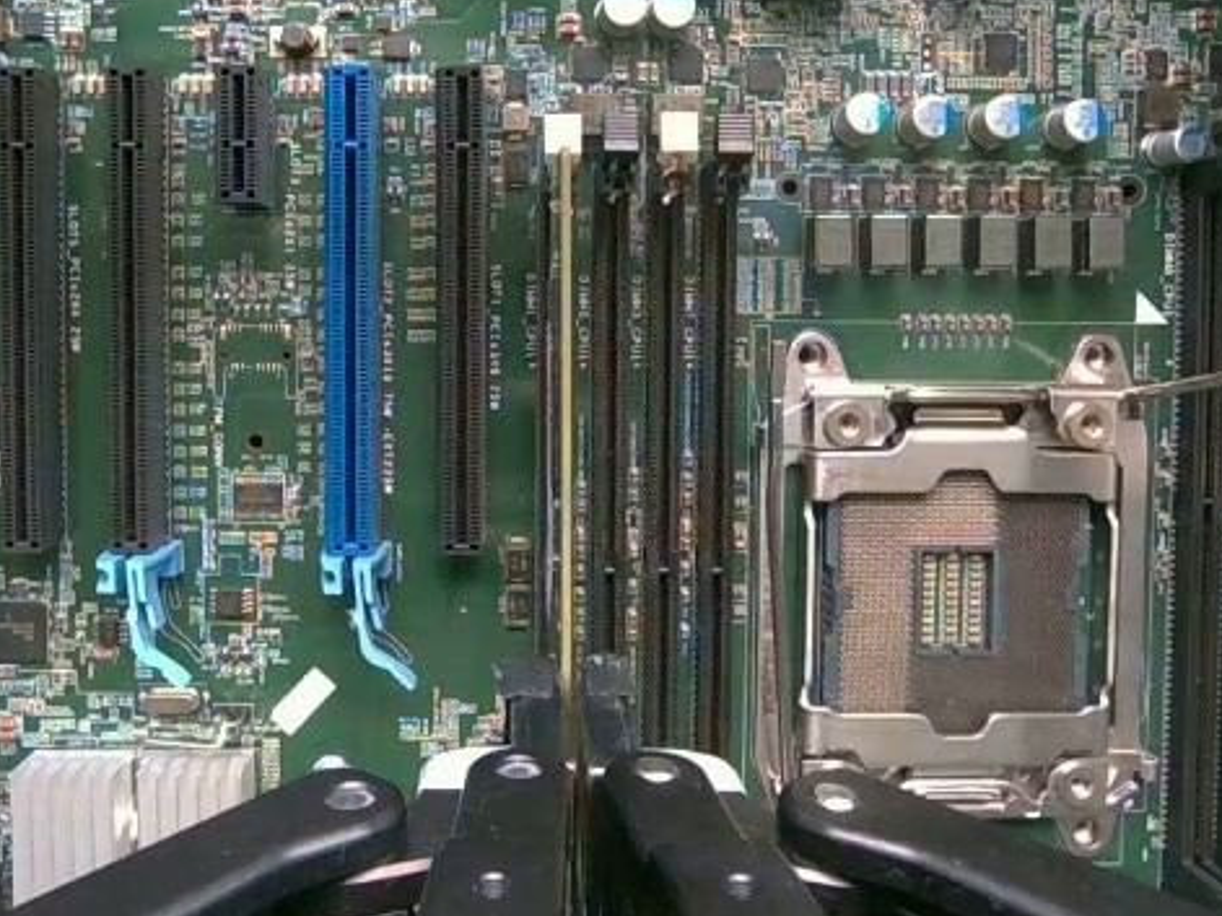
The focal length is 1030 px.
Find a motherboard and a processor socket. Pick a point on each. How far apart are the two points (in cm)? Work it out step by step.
Motherboard: at (278, 476), depth ≈ 19.7 cm
Processor socket: at (961, 587), depth ≈ 19.6 cm
Difference in the image plane ≈ 13.3 cm
Depth difference = 19.7 − 19.6 = 0.1 cm
Total distance = √(difference in the image plane² + depth difference²) = √(13.3² + 0.1²) = 13.3 cm
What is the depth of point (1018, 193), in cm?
19.6
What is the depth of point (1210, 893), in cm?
19.1
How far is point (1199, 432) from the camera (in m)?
0.198
